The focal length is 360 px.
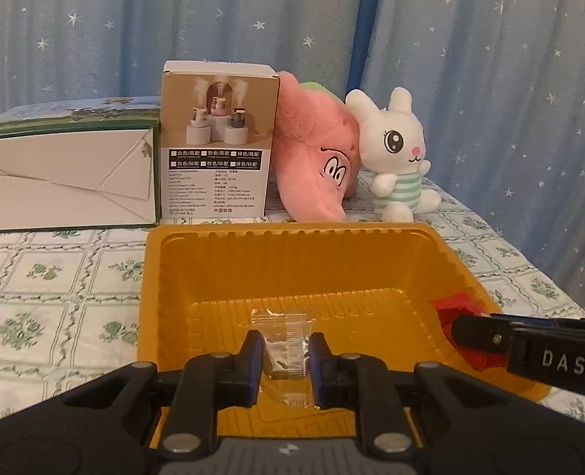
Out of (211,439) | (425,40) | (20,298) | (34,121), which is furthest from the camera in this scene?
(425,40)

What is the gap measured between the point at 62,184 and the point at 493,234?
61.0 centimetres

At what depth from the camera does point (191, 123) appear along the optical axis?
0.377 meters

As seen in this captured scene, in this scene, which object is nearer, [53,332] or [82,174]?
[53,332]

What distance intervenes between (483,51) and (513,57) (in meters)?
0.077

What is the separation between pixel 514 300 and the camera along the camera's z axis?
0.377 meters

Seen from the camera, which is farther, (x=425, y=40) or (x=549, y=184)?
(x=549, y=184)

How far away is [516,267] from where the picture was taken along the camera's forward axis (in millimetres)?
439

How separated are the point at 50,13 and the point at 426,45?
2.450 feet

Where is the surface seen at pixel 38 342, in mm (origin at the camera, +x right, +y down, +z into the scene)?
(-209, 84, 233)

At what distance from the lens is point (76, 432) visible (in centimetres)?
5.4

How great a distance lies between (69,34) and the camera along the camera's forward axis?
1.762ft

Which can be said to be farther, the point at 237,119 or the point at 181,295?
the point at 237,119

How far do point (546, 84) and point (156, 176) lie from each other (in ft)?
2.690

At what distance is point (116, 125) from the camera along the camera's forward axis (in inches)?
13.33

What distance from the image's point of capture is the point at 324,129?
17.53 inches

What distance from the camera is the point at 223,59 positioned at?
0.625 m

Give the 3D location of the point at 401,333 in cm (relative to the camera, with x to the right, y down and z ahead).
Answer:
(9.9, 8.7, 31.0)

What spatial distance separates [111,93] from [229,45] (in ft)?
0.855

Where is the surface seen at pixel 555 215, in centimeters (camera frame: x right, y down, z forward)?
(74.8, -7.2, 82.3)

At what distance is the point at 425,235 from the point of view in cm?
34.0

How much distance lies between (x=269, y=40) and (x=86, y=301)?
1.783ft

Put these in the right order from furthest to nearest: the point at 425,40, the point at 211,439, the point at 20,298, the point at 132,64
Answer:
the point at 132,64 > the point at 425,40 > the point at 20,298 > the point at 211,439
